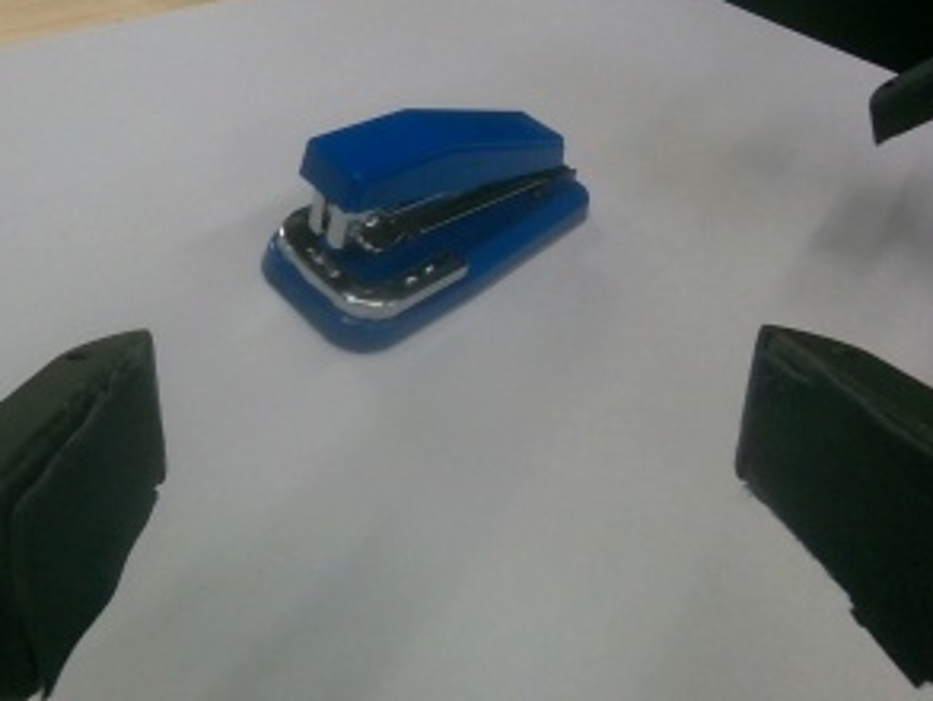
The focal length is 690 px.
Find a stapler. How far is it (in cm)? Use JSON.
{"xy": [450, 192], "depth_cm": 23.2}
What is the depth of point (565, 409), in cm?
21.7
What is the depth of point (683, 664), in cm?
16.8
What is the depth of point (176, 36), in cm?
33.5
